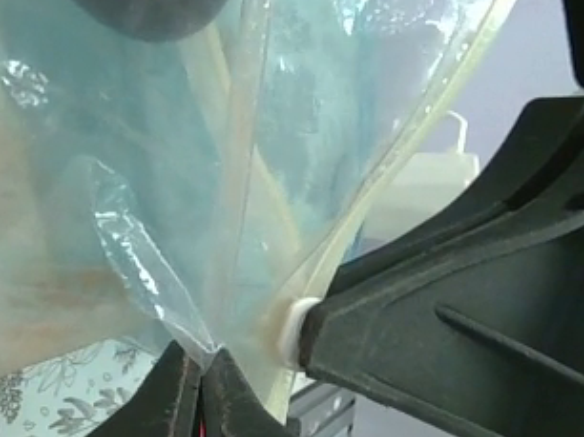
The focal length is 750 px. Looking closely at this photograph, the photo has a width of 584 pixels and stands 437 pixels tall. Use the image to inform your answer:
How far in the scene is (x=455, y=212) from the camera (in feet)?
0.646

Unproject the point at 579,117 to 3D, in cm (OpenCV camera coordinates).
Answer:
(7.7, -2.7, 21.5)

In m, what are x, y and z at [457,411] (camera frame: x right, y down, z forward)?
(0.038, 0.045, 0.175)

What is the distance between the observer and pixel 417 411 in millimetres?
165

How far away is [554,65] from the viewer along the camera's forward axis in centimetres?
73.5

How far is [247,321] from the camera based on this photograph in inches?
5.94

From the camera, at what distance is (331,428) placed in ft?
2.434

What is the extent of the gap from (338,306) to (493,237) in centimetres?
4.5

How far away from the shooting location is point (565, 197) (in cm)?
18.9

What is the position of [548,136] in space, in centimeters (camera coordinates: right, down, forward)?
(7.0, -2.2, 21.5)

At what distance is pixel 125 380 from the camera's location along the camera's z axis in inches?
14.21

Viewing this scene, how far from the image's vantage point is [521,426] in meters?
0.186

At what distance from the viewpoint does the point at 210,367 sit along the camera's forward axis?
12.6 centimetres
